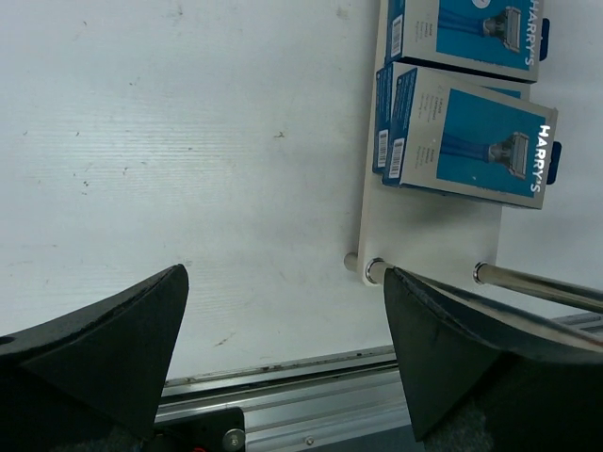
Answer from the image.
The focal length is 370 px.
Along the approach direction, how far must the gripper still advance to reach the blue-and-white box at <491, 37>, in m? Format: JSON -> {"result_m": 0.350}
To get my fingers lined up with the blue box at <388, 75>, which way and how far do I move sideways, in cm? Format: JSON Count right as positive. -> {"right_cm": 9.4}
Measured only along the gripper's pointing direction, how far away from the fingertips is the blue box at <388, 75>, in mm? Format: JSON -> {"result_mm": 289}
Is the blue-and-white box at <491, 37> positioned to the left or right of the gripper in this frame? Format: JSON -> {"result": "right"}
